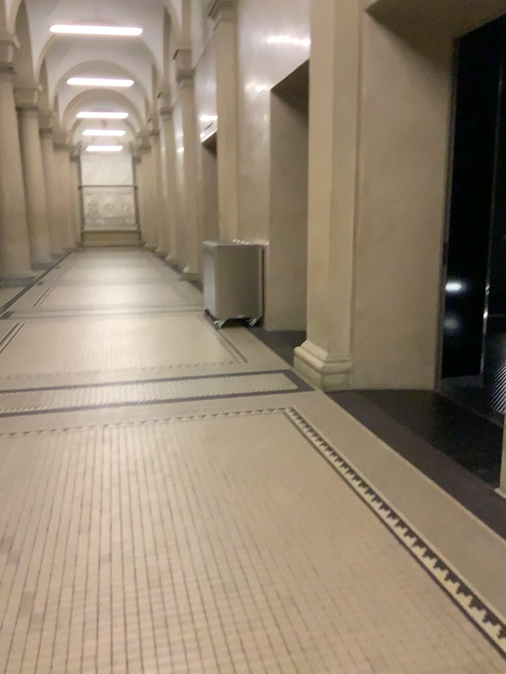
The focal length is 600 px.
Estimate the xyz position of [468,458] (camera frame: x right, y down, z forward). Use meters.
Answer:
(1.19, 0.68, 3.31)

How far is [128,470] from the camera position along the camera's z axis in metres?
3.19

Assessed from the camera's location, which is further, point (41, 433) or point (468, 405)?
point (468, 405)

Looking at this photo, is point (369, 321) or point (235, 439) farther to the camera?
point (369, 321)

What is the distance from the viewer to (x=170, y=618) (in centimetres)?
200

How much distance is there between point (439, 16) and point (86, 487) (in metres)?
3.56

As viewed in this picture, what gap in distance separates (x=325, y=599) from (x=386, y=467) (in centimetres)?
123

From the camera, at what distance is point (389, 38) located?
4.12m

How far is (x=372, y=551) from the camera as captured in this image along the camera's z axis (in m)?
2.39

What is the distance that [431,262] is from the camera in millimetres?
4431

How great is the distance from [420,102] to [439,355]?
1.85 meters

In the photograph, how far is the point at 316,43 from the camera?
4.37 m

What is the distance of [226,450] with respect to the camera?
345 cm

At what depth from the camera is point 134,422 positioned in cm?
395

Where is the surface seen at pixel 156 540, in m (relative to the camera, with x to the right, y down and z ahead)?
(-0.40, 0.85, 2.49)

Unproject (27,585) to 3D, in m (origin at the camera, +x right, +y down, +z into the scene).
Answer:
(-0.83, 0.91, 2.20)

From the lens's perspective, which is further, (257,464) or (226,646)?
(257,464)

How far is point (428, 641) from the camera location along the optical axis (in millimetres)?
1885

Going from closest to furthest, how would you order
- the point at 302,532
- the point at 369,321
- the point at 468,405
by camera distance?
the point at 302,532
the point at 468,405
the point at 369,321

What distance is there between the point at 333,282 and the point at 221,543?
2555mm

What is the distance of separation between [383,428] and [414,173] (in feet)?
6.14

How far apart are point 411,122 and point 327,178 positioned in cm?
70

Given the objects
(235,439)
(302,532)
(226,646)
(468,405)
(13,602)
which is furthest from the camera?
(468,405)
